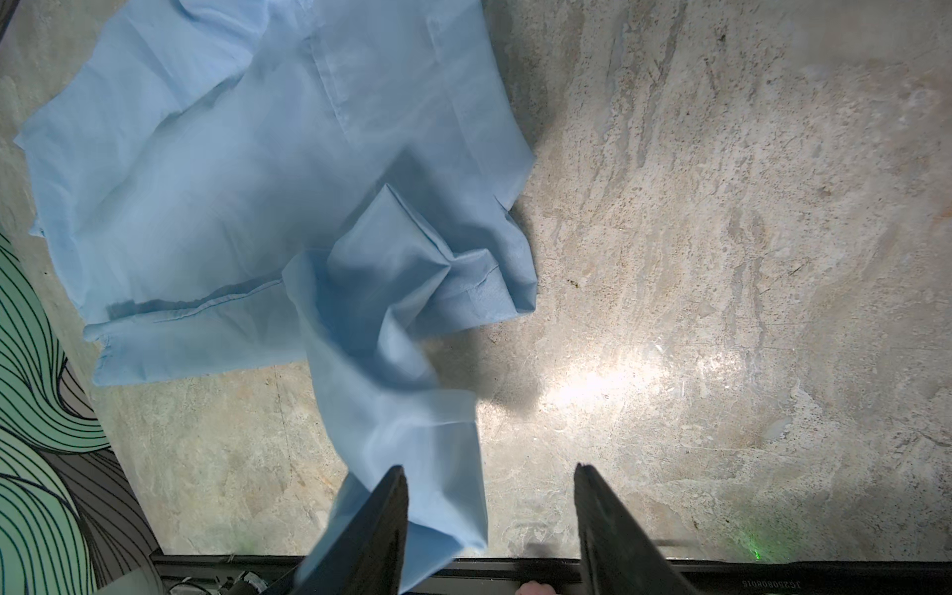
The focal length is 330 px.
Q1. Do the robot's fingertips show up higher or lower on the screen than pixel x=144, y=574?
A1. higher

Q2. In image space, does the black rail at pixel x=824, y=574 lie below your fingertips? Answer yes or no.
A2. yes

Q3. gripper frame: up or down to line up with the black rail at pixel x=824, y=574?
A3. down

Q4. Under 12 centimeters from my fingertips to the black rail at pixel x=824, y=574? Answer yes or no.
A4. no

